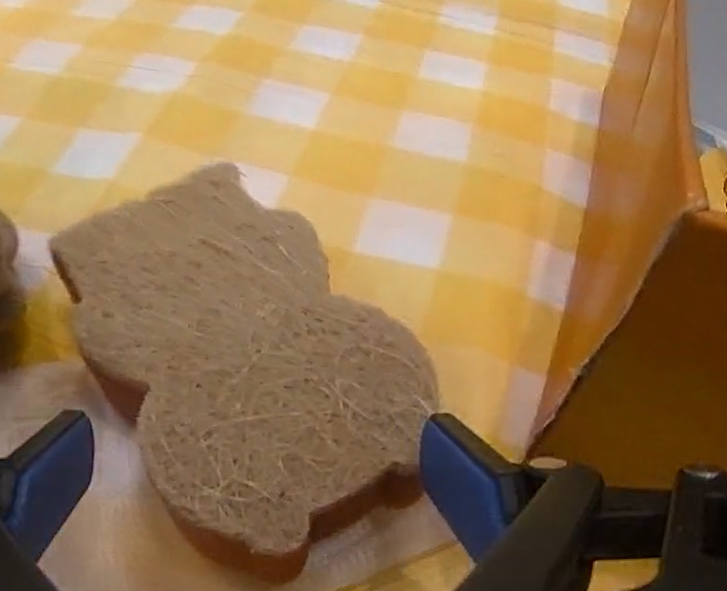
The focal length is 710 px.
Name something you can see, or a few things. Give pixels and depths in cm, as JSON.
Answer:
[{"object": "bear-shaped brown fibre sponge", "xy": [252, 358], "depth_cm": 17.5}]

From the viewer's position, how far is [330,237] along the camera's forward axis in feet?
0.818

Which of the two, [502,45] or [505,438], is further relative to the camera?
[502,45]

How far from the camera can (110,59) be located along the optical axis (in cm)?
30.6

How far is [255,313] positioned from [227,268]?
0.017 meters

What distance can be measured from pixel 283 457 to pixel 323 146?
15.2 centimetres

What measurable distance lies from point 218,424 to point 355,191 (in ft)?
0.414

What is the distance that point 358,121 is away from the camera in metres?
0.289

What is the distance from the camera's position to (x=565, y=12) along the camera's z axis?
368 mm

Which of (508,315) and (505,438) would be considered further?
(508,315)

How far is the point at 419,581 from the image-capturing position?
0.178 m

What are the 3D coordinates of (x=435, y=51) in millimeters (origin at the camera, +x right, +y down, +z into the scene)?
(36, -115, 328)

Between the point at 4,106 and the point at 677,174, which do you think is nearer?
the point at 677,174

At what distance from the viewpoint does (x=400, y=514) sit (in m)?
0.186

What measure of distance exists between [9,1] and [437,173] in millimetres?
261

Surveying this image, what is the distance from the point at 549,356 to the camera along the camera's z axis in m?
0.230

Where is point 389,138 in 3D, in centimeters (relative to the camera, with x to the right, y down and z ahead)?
(1.1, -6.3, 28.5)

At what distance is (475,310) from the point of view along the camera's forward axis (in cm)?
23.6
